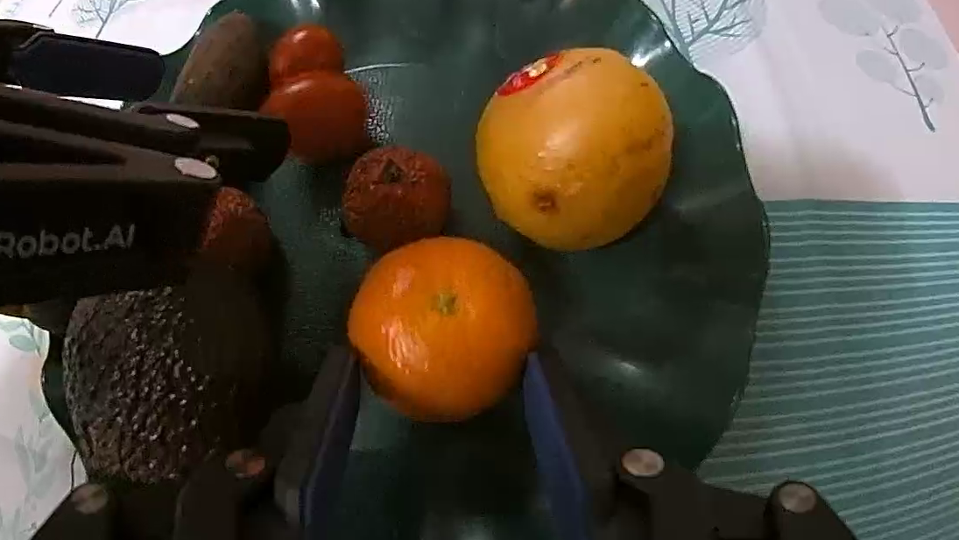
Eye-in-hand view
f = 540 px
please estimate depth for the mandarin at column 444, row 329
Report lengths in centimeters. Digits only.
10.4
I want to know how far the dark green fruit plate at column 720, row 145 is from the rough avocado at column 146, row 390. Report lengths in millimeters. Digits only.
165
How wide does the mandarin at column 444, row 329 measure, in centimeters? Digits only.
3.9
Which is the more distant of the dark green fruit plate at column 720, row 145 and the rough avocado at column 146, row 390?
dark green fruit plate
